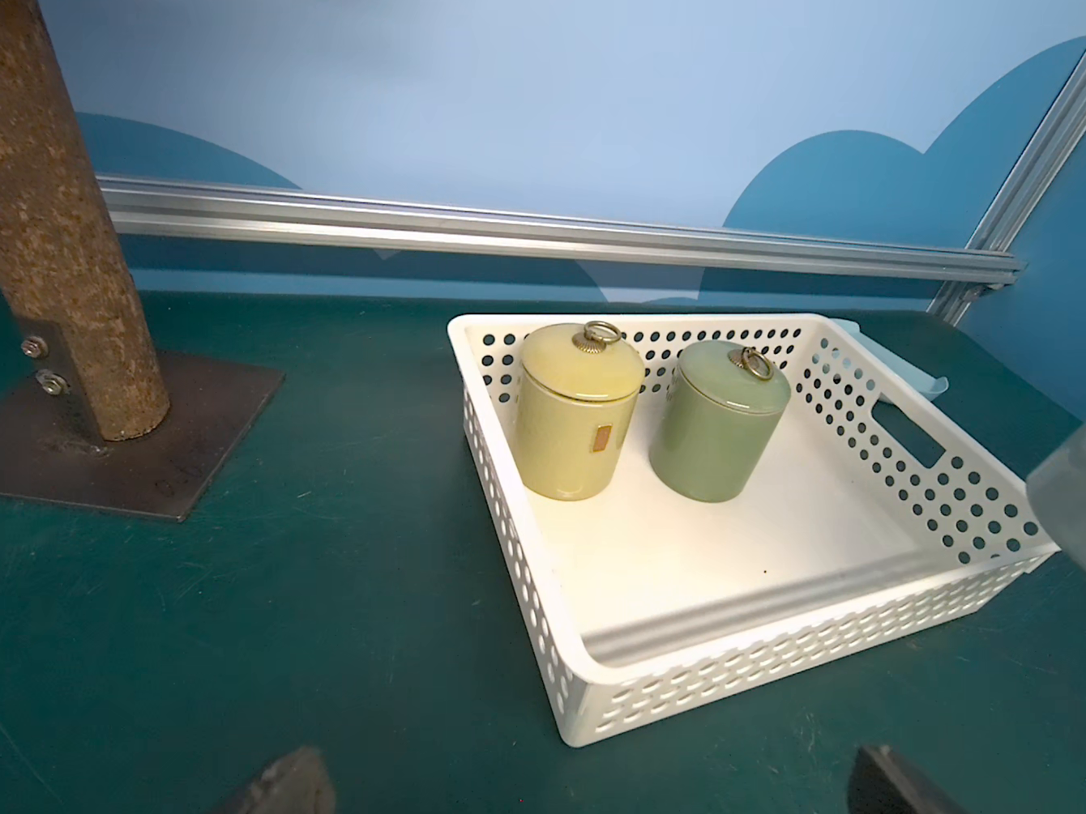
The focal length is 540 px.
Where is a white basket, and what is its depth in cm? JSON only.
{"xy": [685, 602], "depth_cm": 32.6}
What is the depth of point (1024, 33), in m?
0.585
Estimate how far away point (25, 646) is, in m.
0.242
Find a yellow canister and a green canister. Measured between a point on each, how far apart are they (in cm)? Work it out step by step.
Yellow canister: at (582, 369), depth ≈ 32.1 cm
Green canister: at (728, 393), depth ≈ 34.4 cm
Difference in the image plane ≈ 9.3 cm
Depth difference = 34.4 − 32.1 = 2.3 cm
Straight-line distance = √(difference in the image plane² + depth difference²) = √(9.3² + 2.3²) = 9.6 cm
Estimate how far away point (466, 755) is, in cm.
24.6
